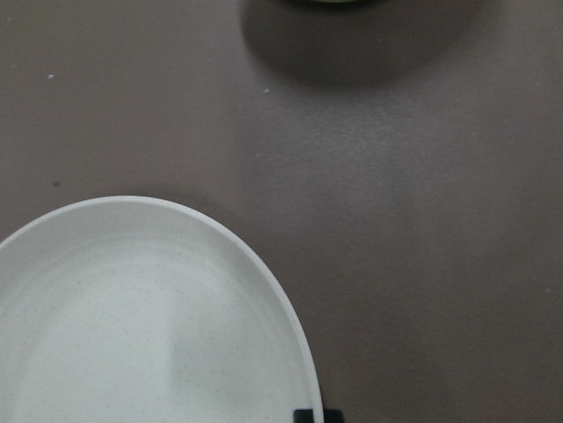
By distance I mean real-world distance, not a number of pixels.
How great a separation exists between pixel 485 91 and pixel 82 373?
234 millimetres

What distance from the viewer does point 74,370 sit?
0.647ft

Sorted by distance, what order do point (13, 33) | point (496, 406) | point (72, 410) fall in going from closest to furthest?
point (496, 406)
point (72, 410)
point (13, 33)

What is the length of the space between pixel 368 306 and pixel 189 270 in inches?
3.32

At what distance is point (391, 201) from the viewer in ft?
0.614

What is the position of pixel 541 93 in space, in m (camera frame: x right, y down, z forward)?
(0.118, -0.053, 0.185)

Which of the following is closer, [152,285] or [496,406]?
[496,406]

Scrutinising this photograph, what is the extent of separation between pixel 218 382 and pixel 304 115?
13.4 centimetres

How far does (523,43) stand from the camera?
19.3 centimetres

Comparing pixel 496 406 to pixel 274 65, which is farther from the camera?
pixel 274 65

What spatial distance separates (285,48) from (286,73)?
16 millimetres

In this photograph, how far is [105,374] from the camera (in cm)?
19.3

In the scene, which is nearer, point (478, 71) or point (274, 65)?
point (478, 71)

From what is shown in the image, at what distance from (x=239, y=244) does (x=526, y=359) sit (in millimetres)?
126

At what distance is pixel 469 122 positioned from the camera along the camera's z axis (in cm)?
18.9

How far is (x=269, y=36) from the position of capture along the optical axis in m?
0.226

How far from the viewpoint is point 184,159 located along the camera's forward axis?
21.8 centimetres

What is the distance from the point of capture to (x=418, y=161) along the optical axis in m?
0.189

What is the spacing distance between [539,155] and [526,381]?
0.310ft

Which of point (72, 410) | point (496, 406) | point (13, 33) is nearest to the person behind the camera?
point (496, 406)

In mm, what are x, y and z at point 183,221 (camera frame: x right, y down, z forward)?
(-47, 5, 192)

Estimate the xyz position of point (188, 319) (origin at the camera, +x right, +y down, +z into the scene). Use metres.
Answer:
(-0.044, 0.051, 0.190)

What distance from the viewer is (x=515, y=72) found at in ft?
0.624
